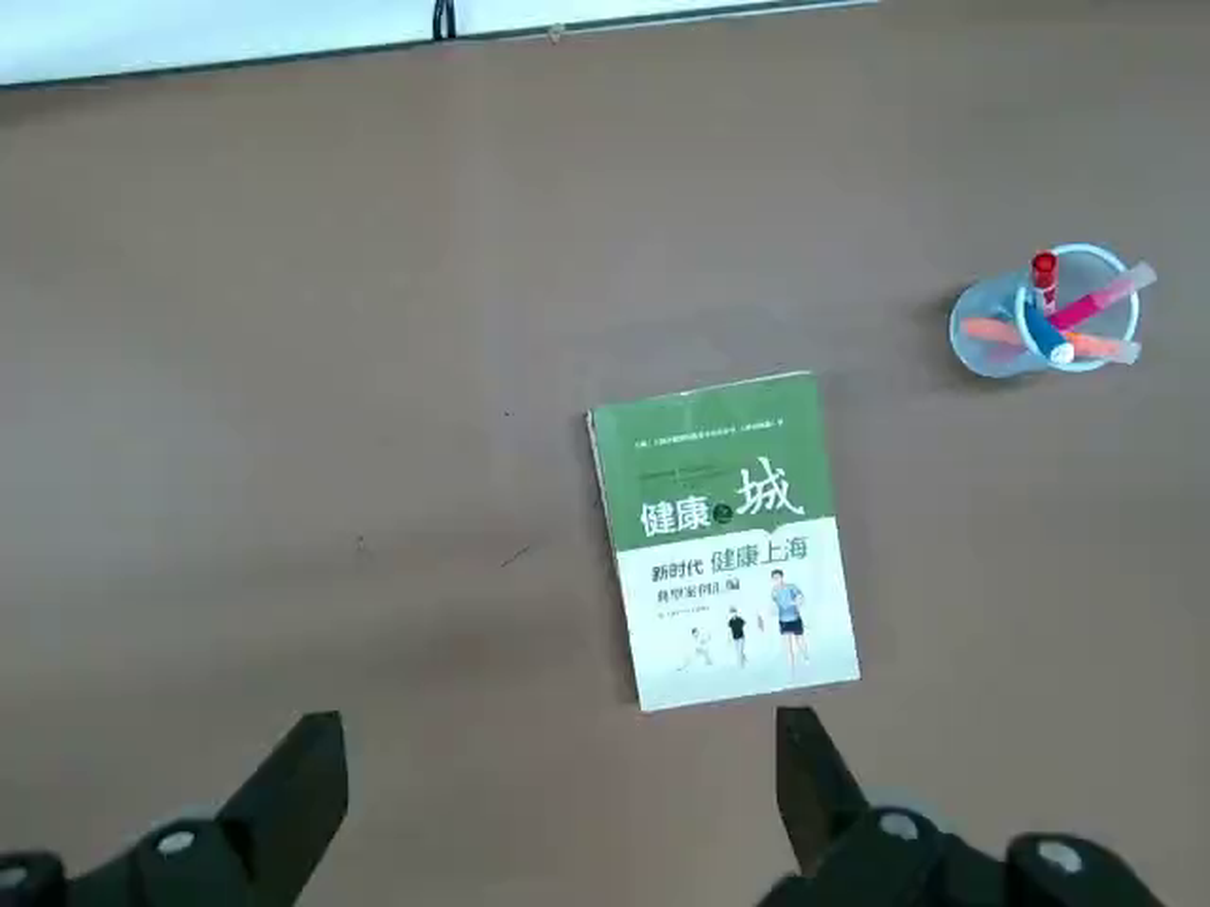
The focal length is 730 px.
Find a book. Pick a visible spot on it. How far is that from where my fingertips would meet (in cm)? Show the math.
Where the fingertips would meet: pixel (567, 713), depth ~ 15.6 cm
Book: pixel (711, 473), depth ~ 56.0 cm
Ahead = object depth - fingertip depth = 56.0 - 15.6 = 40.4 cm
Right of the fingertips ~ 8.8 cm
Down from the fingertips ~ -4.2 cm
Straight-line distance = sqrt(ahead**2 + right**2 + down**2) = sqrt(40.4**2 + 8.8**2 + (-4.2)**2) = 41.6 cm
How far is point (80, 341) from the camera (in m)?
0.584
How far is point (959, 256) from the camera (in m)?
0.610
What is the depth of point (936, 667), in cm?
61.3
